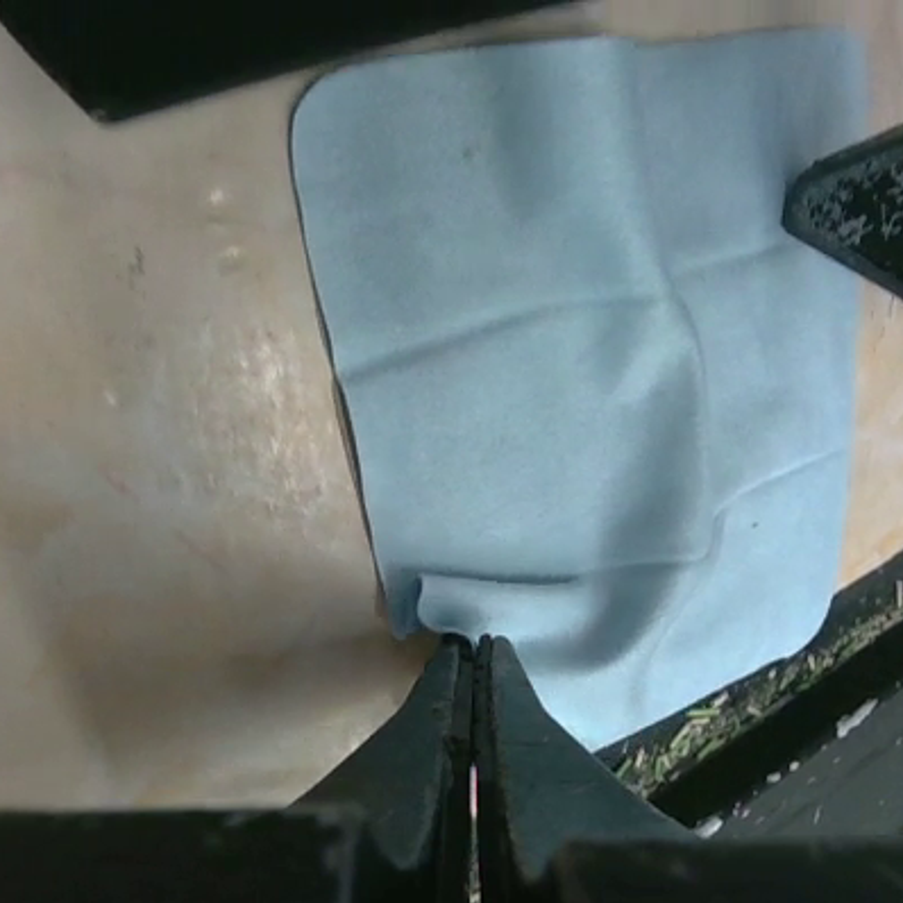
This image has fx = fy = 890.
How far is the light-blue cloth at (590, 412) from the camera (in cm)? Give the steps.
Physical span ~ 12.7 cm
Opposite edges: (575, 42), (605, 742)
Span in the image = sqrt((605 - 575)**2 + (742 - 42)**2) = 701 px
Depth = focal length * physical span / span in the image = 890 * 12.7 / 701 = 16.1 cm
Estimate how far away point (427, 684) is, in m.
0.120
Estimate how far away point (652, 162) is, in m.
0.150
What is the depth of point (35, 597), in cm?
11.0
